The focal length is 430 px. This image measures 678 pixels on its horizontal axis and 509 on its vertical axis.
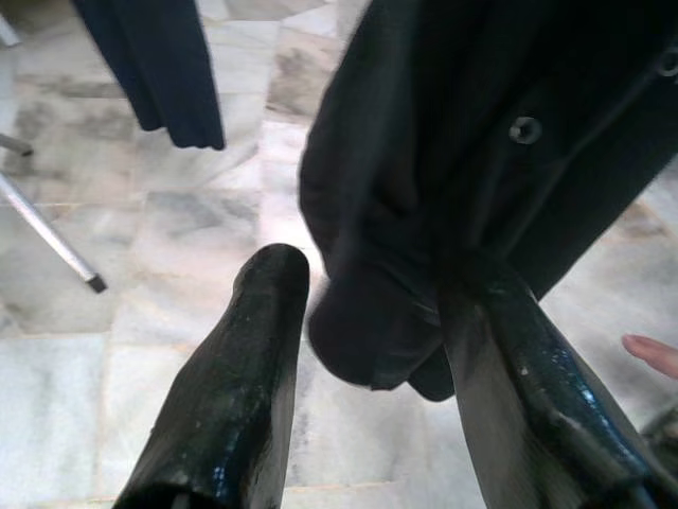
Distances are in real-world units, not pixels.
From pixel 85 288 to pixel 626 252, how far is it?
110.3 cm

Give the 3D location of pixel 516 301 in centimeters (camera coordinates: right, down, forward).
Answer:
(2.9, 0.7, 7.0)

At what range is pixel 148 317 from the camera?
81.3 cm

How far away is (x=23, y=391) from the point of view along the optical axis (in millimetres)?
753

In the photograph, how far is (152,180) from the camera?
961 millimetres

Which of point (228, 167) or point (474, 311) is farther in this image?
point (228, 167)

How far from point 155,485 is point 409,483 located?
0.711 meters

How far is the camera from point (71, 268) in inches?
33.67

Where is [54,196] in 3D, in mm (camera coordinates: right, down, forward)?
(-643, -137, 945)

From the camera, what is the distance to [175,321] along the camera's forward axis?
80.9cm

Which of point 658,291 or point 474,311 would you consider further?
point 658,291

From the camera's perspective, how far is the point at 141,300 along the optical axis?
829mm

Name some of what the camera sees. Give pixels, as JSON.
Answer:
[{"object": "black cloth", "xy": [372, 329]}]

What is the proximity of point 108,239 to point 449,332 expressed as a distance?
0.958m

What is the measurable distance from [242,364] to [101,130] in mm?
1179

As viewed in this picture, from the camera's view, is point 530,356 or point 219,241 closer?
point 530,356

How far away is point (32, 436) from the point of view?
72.0cm

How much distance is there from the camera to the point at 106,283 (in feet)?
2.777
